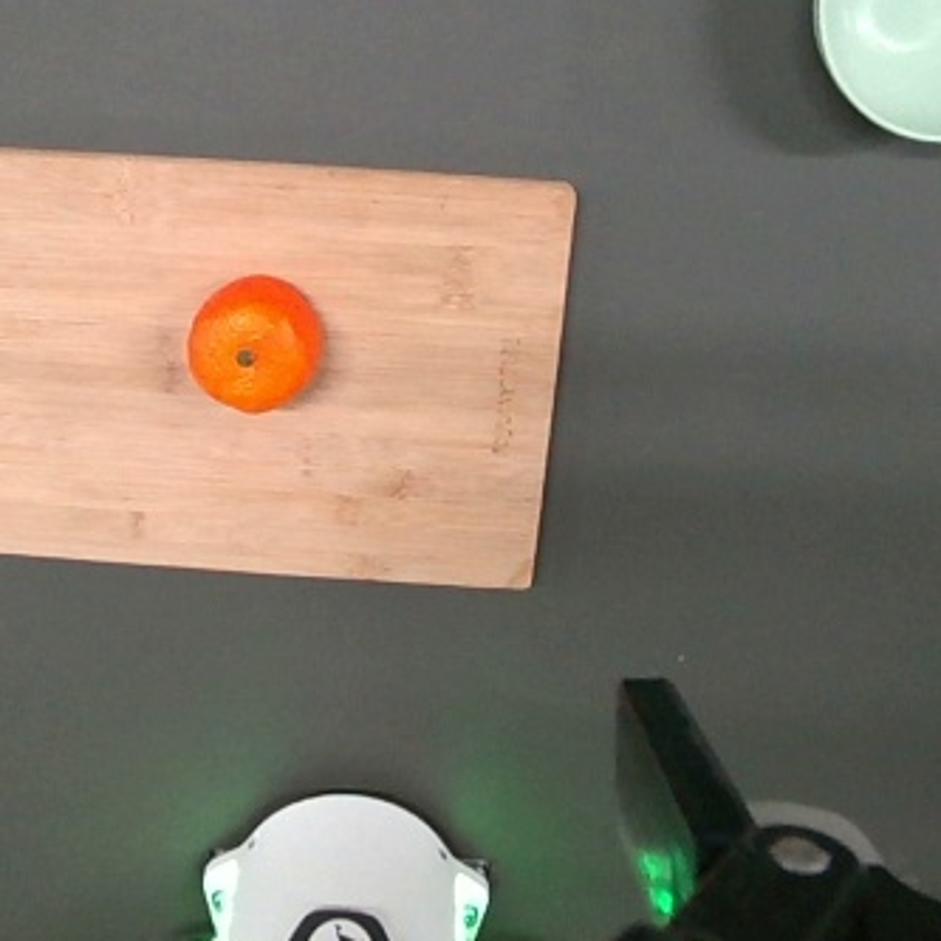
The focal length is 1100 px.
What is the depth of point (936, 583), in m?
0.646
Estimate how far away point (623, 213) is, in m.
0.587
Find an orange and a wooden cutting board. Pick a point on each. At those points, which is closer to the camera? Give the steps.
Orange: pixel (258, 334), depth ≈ 54.5 cm
Wooden cutting board: pixel (402, 470), depth ≈ 62.0 cm
Compare the depths: 54.5 < 62.0
Closer to the camera: orange
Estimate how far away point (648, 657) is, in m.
0.665
